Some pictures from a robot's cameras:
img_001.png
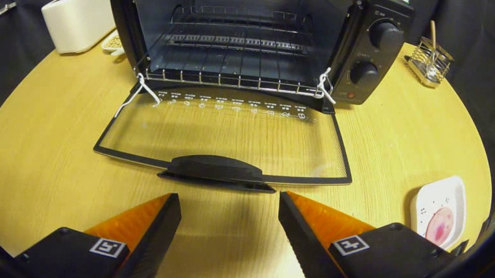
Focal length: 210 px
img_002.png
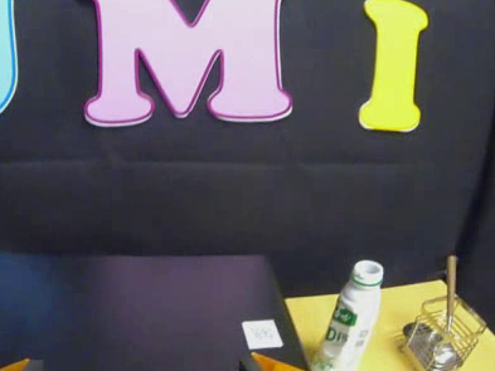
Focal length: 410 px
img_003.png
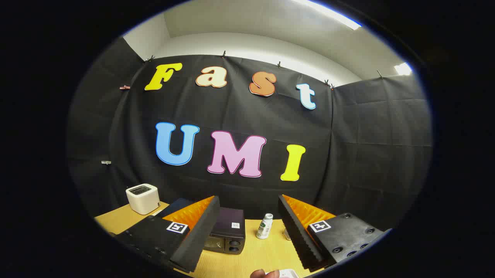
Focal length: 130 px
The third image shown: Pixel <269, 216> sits 18 in from the camera.
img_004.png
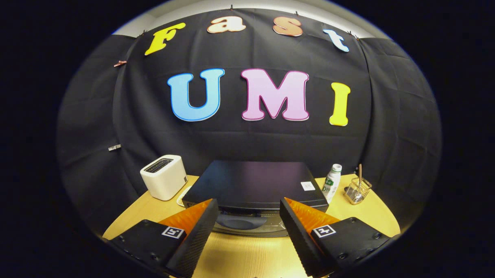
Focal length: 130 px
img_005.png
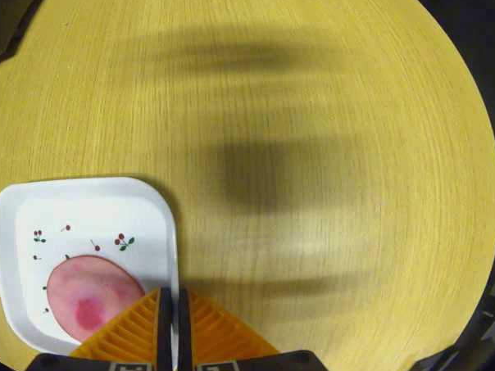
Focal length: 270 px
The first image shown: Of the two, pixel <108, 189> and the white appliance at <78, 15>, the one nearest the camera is pixel <108, 189>.
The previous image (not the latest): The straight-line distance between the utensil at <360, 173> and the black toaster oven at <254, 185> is 20 in.
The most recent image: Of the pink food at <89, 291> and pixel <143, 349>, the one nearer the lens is pixel <143, 349>.
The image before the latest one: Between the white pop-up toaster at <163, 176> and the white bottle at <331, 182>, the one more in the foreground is the white bottle.
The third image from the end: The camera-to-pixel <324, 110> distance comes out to 37 in.
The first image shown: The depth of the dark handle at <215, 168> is 9 in.
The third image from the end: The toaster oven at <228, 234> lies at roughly 12 in from the camera.
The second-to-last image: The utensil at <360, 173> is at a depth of 16 in.
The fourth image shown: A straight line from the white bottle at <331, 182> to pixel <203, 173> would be 17 in long.
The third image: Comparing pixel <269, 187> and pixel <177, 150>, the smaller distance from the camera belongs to pixel <177, 150>.
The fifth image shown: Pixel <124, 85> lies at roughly 7 in from the camera.
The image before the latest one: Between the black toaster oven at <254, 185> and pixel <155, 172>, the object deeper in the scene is pixel <155, 172>.
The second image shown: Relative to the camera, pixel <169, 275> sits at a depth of 16 in.
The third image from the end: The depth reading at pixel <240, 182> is 30 in.
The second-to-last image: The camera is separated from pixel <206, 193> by 11 in.
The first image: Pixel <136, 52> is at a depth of 9 in.
